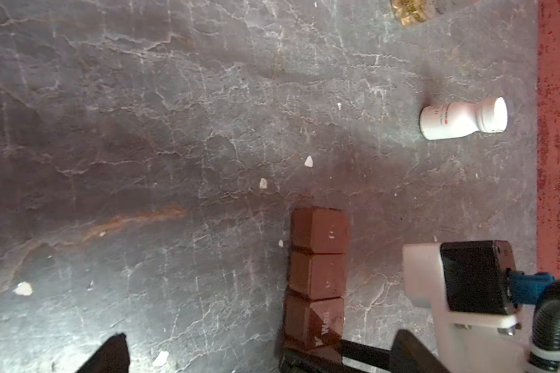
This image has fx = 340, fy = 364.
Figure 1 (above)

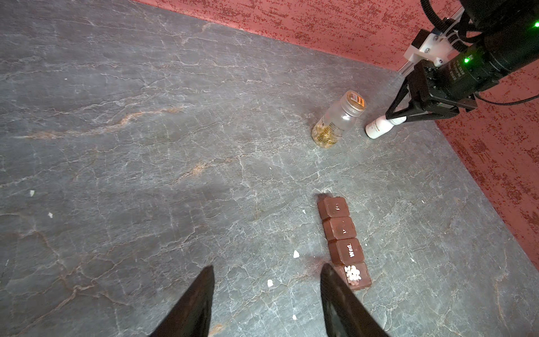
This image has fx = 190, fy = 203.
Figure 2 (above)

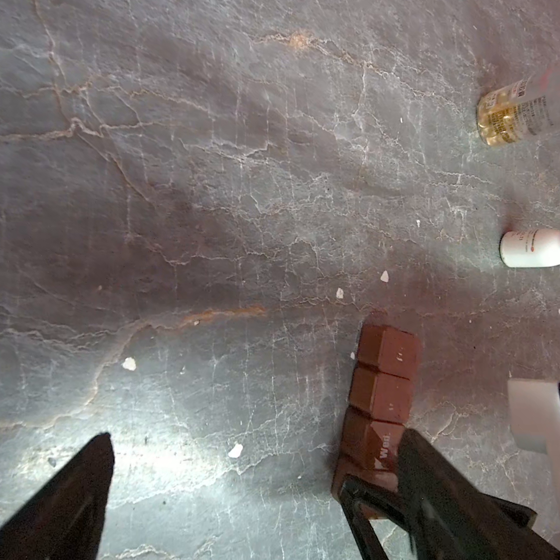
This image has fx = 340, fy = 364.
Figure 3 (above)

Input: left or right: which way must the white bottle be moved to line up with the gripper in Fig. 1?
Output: left
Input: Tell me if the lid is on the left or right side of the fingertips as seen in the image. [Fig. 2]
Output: right
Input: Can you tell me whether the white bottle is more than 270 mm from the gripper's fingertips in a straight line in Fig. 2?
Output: yes
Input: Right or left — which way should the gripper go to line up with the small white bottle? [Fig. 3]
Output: right
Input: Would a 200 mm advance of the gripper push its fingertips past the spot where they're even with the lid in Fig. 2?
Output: no
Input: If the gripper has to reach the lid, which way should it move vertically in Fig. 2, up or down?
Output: up
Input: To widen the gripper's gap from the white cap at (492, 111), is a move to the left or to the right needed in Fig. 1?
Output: left
